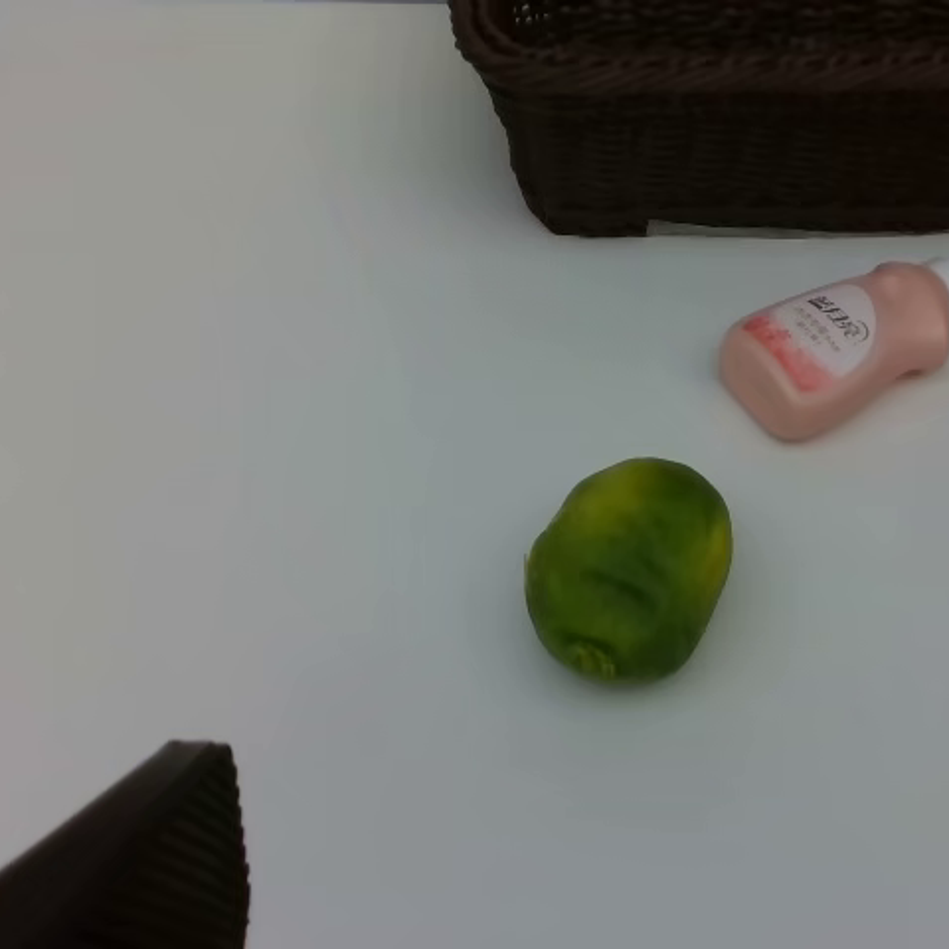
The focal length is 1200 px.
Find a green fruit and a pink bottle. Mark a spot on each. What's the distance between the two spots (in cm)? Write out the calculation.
Green fruit: pixel (629, 564), depth ~ 35.8 cm
Pink bottle: pixel (813, 356), depth ~ 43.3 cm
Gap in the image plane ~ 9.8 cm
Depth gap = 43.3 - 35.8 = 7.5 cm
Straight-line distance = sqrt(gap in the image plane**2 + depth gap**2) = sqrt(9.8**2 + 7.5**2) = 12.3 cm
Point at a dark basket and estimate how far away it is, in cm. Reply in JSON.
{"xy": [722, 113], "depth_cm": 44.5}
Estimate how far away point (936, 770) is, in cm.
37.4
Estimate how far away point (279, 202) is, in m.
0.521
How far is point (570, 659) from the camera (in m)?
0.370
